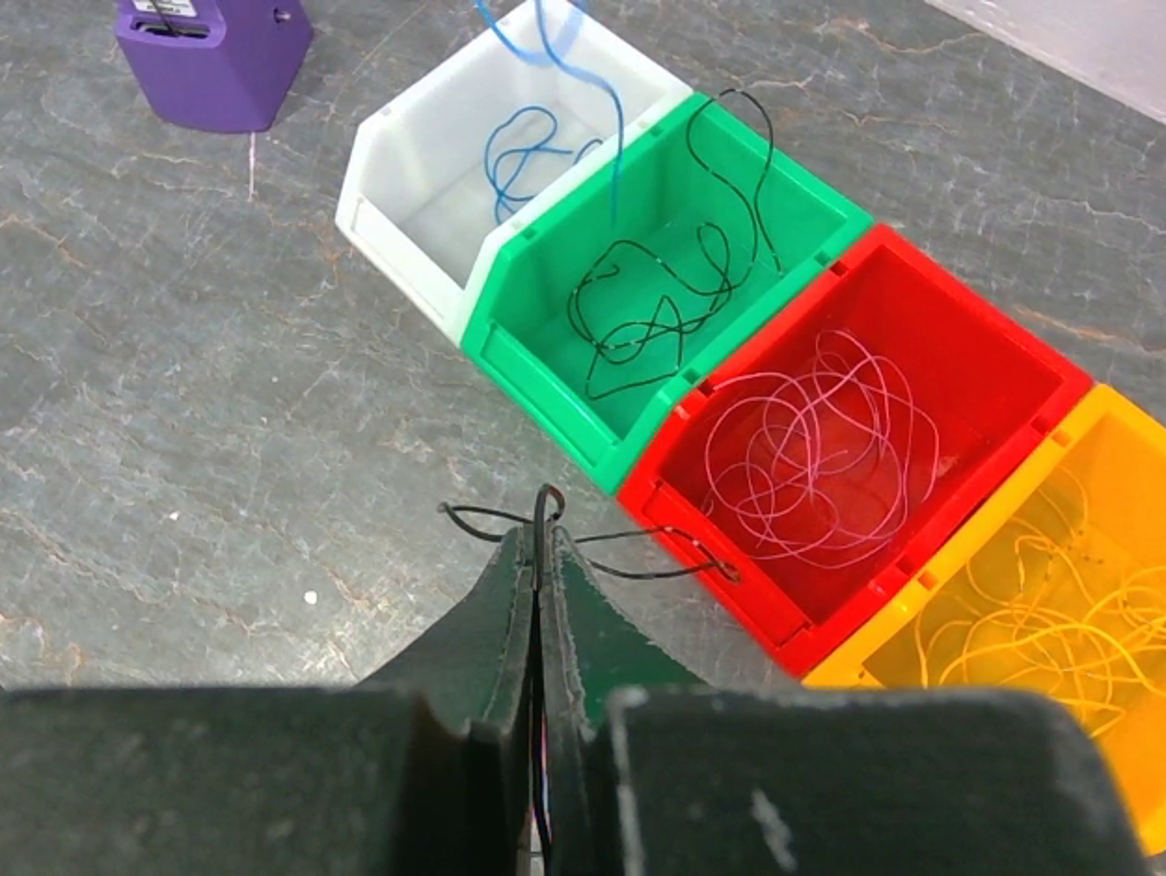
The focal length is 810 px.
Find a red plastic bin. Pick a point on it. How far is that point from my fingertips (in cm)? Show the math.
Where the fingertips would meet: pixel (538, 542), depth ≈ 14.9 cm
Red plastic bin: pixel (995, 386), depth ≈ 37.8 cm
Forward = object depth - fingertip depth = 37.8 - 14.9 = 22.9 cm
Right of the fingertips ≈ 21.4 cm
Down from the fingertips ≈ -4.6 cm
Straight-line distance = √(forward² + right² + down²) = √(22.9² + 21.4² + (-4.6)²) = 31.7 cm
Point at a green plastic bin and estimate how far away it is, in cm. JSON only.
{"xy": [535, 377], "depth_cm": 41.5}
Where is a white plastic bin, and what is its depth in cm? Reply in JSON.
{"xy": [414, 209], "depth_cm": 50.9}
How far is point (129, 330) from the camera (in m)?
0.507
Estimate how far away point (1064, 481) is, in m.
0.381
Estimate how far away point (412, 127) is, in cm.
46.0
